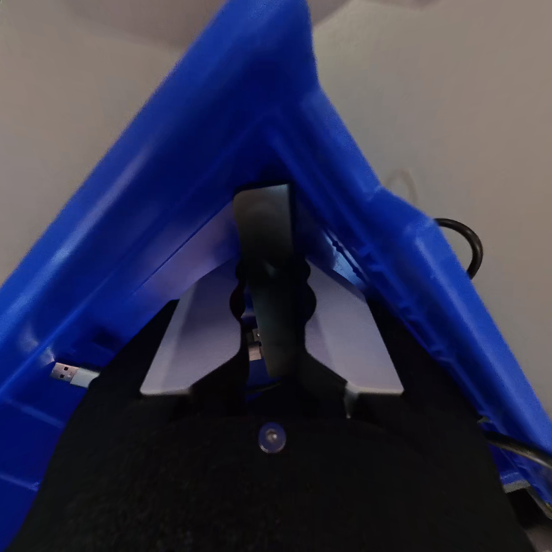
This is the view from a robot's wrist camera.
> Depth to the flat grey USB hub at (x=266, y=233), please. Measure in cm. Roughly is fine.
About 11 centimeters from the camera.
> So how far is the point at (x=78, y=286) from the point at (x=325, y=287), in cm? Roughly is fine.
Roughly 8 centimeters.
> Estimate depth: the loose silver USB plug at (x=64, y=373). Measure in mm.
Estimated at 147 millimeters.
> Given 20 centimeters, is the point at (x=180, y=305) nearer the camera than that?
Yes
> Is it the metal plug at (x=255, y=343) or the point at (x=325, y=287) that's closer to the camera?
The point at (x=325, y=287) is nearer.
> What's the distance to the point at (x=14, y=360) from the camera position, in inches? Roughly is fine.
Somewhere near 3 inches.
